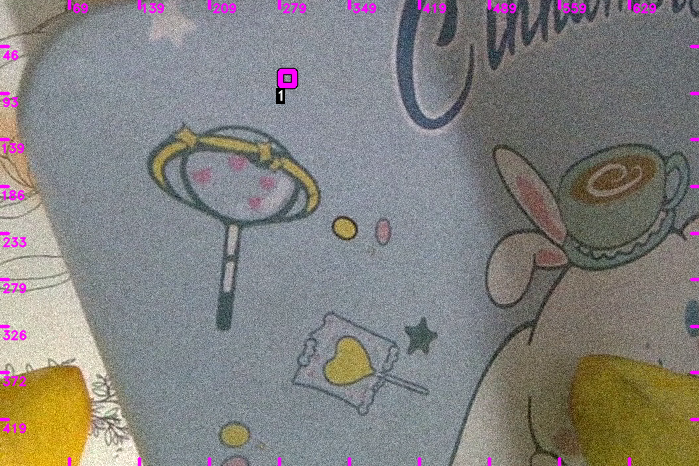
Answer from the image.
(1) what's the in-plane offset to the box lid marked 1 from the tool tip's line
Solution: Left by 0.6 cm / up by 5.6 cm
